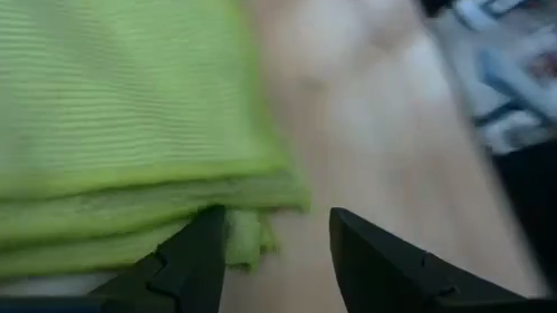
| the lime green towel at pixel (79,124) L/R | Left |
